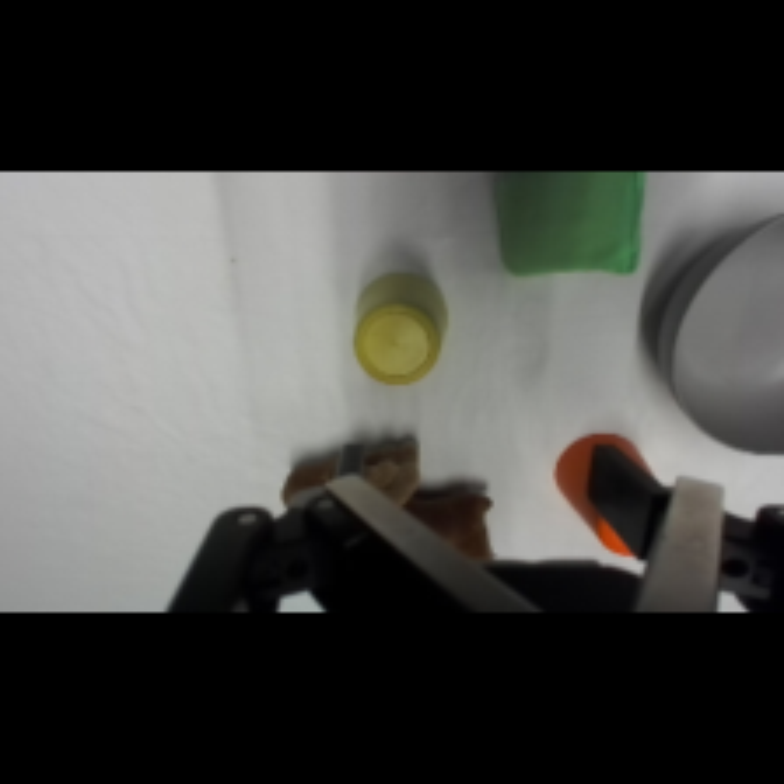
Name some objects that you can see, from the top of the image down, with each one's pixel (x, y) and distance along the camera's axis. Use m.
green block: [551, 222]; 0.285 m
yellow cylinder: [400, 320]; 0.266 m
gray bowl: [722, 330]; 0.341 m
brown object: [456, 516]; 0.376 m

